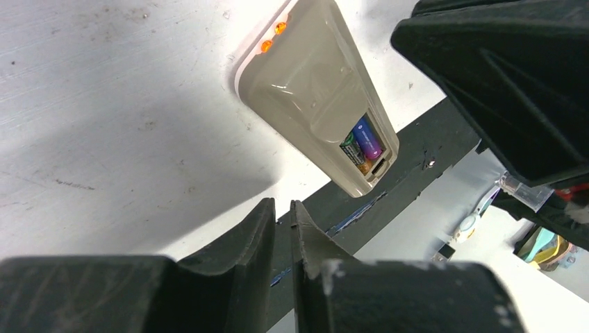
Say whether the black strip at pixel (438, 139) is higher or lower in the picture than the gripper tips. higher
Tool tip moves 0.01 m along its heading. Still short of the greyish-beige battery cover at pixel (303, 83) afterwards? yes
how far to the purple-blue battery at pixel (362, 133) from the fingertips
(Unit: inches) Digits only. 2.2
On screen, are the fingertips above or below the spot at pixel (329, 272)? above
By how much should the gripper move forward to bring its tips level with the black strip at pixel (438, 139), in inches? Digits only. 5.1
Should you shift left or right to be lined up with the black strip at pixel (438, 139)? right
